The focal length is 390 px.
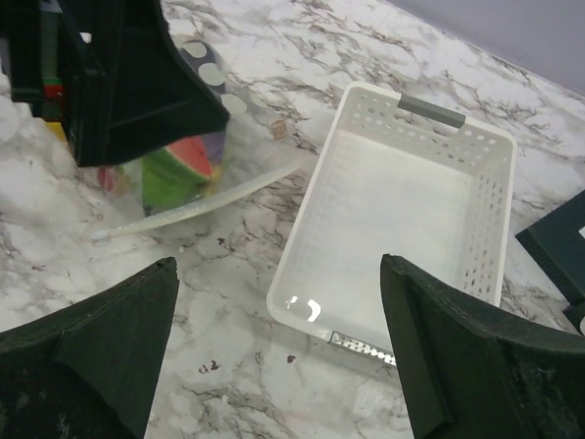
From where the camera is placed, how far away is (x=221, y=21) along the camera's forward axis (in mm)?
590

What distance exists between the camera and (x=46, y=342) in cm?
7.3

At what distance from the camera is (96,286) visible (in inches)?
16.45

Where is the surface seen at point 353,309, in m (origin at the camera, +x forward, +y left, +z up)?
(0.430, -0.067, -0.100)

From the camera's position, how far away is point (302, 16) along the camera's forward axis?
0.610 meters

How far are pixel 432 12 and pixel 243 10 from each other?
0.309 metres

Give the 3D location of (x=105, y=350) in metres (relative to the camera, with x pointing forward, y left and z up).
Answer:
(0.092, 0.045, -0.032)

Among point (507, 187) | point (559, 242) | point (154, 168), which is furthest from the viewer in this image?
point (559, 242)

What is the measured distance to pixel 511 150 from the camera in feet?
1.436

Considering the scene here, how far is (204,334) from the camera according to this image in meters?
0.408

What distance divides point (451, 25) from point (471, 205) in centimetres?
33.6

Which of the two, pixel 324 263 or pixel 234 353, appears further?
pixel 324 263

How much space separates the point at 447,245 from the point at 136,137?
393mm

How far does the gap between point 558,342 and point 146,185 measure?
362 millimetres

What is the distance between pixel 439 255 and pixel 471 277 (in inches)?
1.96

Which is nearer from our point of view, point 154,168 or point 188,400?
point 154,168

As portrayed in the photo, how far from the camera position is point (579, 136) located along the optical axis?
1.847 feet

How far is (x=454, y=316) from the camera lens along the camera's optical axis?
0.085 metres

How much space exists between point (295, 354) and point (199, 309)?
11.4 centimetres

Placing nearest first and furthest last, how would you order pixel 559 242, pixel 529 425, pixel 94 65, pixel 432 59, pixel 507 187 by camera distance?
pixel 529 425 < pixel 94 65 < pixel 507 187 < pixel 559 242 < pixel 432 59

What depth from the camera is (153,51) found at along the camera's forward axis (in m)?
0.157

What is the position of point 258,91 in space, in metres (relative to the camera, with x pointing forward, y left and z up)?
(0.542, 0.048, 0.181)

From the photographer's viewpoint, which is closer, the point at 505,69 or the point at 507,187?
the point at 507,187
